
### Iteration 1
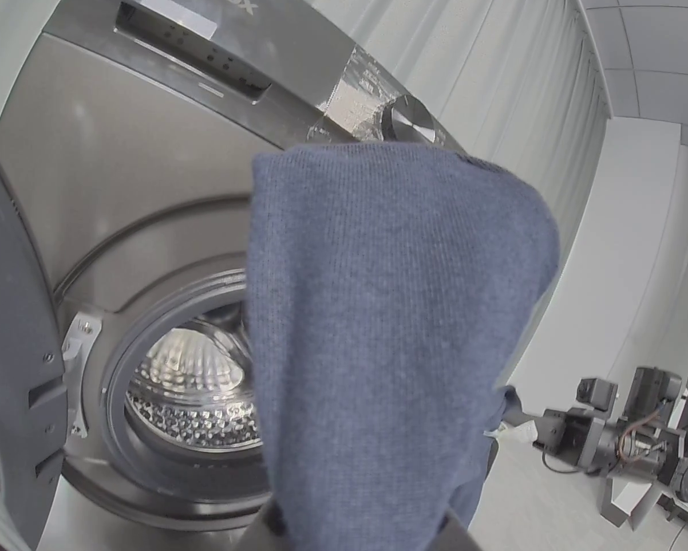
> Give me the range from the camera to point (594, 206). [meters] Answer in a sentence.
Relative to the camera, point (594, 206) sits at a depth of 2.01 m.
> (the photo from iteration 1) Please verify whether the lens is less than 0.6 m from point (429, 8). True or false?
false
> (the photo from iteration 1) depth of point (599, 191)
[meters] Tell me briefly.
The scene depth at point (599, 191) is 2.00 m.

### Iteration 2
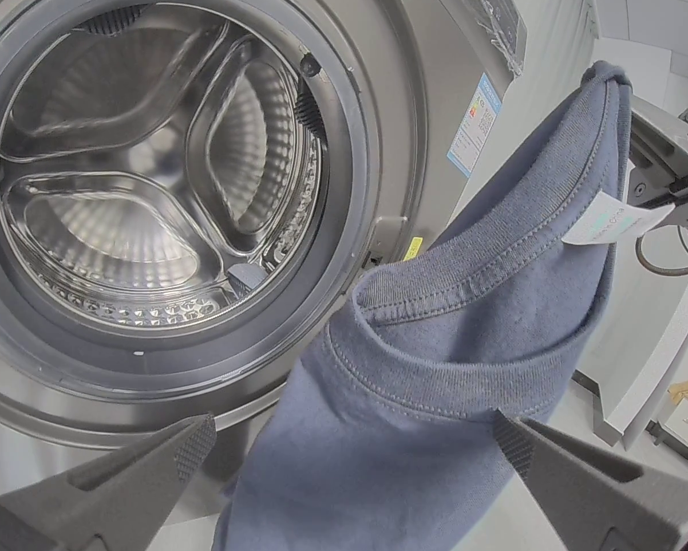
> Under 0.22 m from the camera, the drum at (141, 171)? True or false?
false
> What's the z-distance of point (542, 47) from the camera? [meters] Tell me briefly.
The scene depth at point (542, 47) is 1.22 m.
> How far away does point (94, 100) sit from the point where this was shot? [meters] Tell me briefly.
From the lens, point (94, 100) is about 0.29 m away.

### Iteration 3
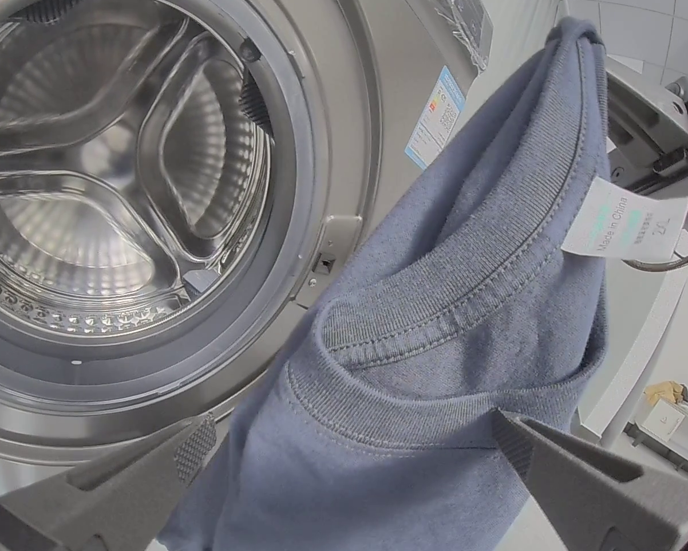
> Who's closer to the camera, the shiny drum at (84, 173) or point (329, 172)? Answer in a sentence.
Of the shiny drum at (84, 173) and point (329, 172), nearest the camera position is point (329, 172).
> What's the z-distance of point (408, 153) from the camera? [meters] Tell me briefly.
The camera sees point (408, 153) at a depth of 0.29 m.
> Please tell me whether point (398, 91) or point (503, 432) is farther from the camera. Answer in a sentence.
Depth comparison of point (398, 91) and point (503, 432): the farther is point (398, 91).
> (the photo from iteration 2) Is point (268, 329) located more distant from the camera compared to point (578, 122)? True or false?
true

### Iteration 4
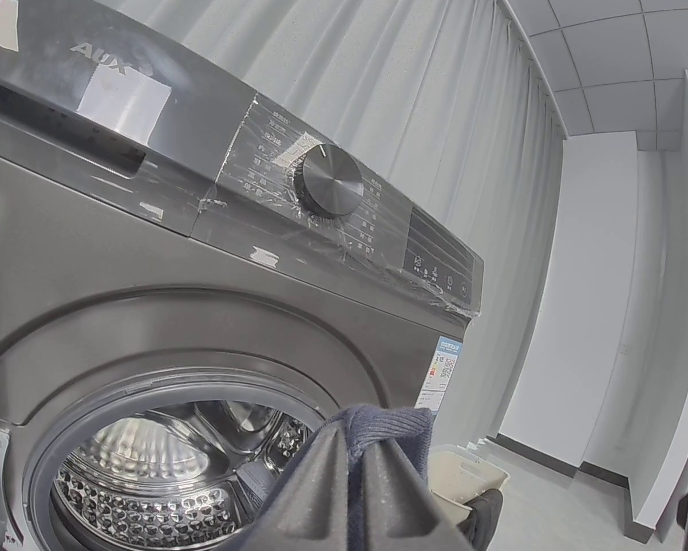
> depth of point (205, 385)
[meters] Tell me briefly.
The distance between the lens and point (205, 385) is 0.20 m.
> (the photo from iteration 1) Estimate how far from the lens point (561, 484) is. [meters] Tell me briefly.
The distance from the camera to point (561, 484) is 1.25 m.
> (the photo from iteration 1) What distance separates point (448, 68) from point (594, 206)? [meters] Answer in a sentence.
A straight line from point (448, 68) to point (594, 206) would be 2.08 m long.
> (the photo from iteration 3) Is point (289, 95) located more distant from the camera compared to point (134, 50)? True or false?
false
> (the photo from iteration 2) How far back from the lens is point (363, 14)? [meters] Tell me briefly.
From the lens, point (363, 14) is about 0.18 m away.
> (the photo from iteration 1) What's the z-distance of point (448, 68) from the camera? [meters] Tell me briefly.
Judging by eye, point (448, 68) is 0.91 m from the camera.
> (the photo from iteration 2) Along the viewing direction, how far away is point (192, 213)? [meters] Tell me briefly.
The scene depth at point (192, 213) is 0.45 m.
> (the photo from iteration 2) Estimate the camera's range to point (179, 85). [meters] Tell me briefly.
In camera coordinates, point (179, 85) has a depth of 0.34 m.
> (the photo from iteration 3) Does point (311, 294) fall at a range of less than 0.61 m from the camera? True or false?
true
